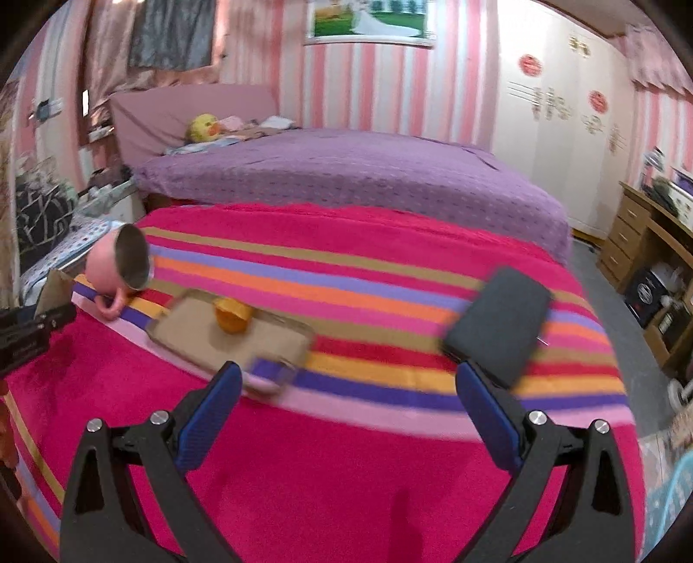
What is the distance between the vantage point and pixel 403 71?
6.561ft

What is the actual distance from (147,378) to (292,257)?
19.5cm

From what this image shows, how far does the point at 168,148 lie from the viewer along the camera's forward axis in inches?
51.78

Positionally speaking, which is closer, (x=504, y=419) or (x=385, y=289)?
(x=504, y=419)

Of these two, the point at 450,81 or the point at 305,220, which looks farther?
the point at 450,81

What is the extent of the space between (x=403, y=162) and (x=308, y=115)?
7.230ft

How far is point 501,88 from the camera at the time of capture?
4.645ft

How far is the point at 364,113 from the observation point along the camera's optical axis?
2378 mm

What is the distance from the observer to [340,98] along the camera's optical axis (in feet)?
7.614

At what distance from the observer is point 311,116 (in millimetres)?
2507

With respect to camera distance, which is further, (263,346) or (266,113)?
(266,113)

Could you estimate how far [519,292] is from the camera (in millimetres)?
233

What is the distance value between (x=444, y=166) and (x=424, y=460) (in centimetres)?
103.2

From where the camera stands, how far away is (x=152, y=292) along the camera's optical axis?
24.1cm

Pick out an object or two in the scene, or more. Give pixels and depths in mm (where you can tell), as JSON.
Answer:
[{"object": "tan phone case", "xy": [230, 342], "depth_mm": 199}, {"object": "purple bed", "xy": [347, 173], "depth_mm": 860}, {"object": "dark phone", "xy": [498, 321], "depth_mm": 206}, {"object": "wooden desk", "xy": [646, 260]}, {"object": "orange peel scrap", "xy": [233, 317], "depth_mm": 194}]

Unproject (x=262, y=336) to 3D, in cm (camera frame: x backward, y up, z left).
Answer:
(-20.6, -4.2, 6.9)

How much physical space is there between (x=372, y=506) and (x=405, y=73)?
2.986 meters

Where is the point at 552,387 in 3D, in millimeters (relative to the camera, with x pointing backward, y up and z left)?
(-161, -86, -171)
